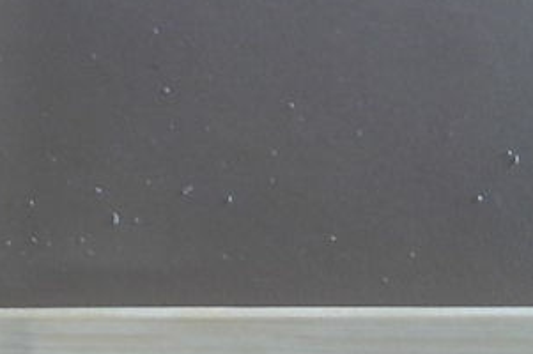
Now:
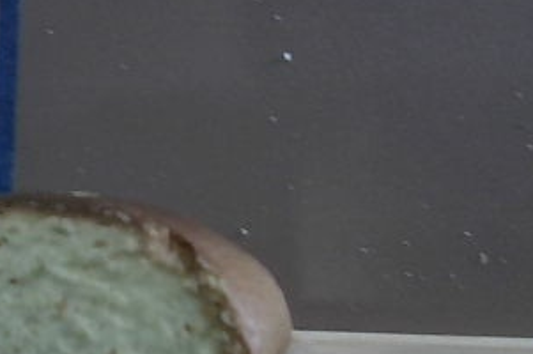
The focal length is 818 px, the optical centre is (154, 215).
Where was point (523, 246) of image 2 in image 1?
[158, 203]
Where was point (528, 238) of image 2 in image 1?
[164, 192]
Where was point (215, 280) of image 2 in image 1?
moved
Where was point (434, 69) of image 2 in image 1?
out of view
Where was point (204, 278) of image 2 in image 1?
moved
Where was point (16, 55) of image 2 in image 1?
out of view
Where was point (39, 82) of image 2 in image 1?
out of view
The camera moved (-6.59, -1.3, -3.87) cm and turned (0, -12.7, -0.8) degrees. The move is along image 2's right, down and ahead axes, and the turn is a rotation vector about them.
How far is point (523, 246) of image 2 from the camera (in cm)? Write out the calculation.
Match in image 1: (158, 203)
Lens distortion: small
Corrected for the turn = (158, 203) rotated by (0, 12.7, 0.8) degrees = (343, 204)
Parallax in x = 343 - 523 = -180 px
Pixels from centre = 343 - 154 = 189 px
Depth = (focal length * move right - pixels from centre * move ahead) / parallax = (818 * (-6.59) - 189 * (-3.87)) / (-180) = (-5390.62 - (-731.43)) / (-180) = -4659.19 / (-180) = 25.9 cm
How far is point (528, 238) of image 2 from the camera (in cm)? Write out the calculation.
Match in image 1: (164, 192)
Lens distortion: small
Corrected for the turn = (164, 192) rotated by (0, 12.7, 0.8) degrees = (349, 193)
Parallax in x = 349 - 528 = -179 px
Pixels from centre = 349 - 154 = 195 px
Depth = (focal length * move right - pixels from centre * move ahead) / parallax = (818 * (-6.59) - 195 * (-3.87)) / (-179) = (-5390.62 - (-754.65)) / (-179) = -4635.97 / (-179) = 25.9 cm
